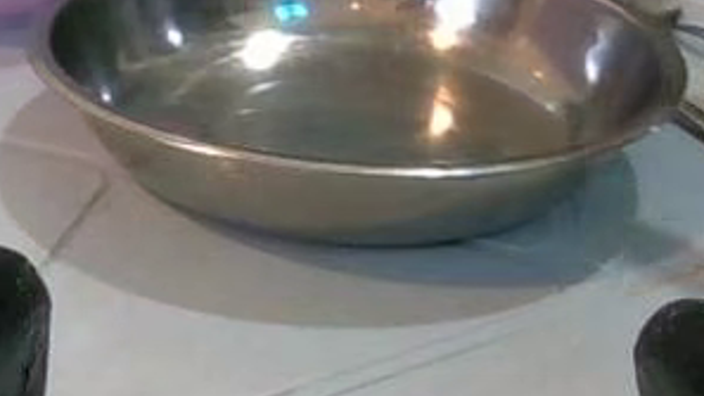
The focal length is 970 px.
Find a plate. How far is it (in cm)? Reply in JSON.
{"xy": [354, 84], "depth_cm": 26.7}
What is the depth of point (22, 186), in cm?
22.9
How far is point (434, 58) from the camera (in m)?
0.276
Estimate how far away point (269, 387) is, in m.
0.173
